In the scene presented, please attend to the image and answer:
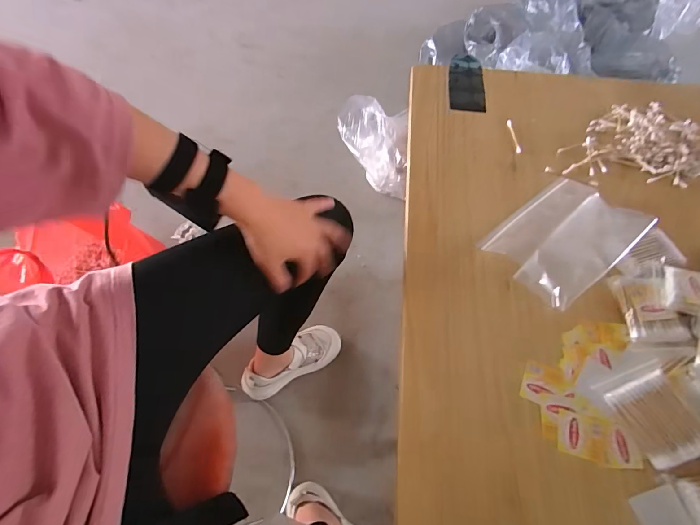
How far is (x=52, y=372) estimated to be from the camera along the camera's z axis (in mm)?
307

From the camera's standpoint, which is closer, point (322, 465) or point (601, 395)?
point (601, 395)

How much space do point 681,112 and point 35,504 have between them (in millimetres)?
954

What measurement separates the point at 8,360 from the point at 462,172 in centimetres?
55.3

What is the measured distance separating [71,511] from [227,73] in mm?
1811

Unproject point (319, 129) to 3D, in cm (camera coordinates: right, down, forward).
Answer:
(-11.9, -52.2, 141.9)

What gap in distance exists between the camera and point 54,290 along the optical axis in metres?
0.363

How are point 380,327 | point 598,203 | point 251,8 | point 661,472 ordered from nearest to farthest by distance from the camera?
point 661,472 → point 598,203 → point 380,327 → point 251,8

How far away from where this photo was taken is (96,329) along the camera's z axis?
0.344 meters

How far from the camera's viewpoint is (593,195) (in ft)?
1.636

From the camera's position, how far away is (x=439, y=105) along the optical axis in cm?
61.6

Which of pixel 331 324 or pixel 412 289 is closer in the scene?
pixel 412 289

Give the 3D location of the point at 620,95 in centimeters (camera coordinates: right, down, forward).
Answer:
(46.2, -28.4, 61.7)

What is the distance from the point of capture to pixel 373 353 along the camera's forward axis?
967 millimetres

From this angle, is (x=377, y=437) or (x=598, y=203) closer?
(x=598, y=203)

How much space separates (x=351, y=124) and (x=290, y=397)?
837mm

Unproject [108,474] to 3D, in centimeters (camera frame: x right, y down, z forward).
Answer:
(-20.4, 17.9, 30.5)

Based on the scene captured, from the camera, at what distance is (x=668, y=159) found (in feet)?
1.736

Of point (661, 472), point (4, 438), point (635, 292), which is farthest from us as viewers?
point (635, 292)

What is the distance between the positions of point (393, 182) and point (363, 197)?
18.9 centimetres

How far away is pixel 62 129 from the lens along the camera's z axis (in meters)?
0.281

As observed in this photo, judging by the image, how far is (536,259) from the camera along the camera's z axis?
43.6cm

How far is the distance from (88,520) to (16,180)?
27.6cm
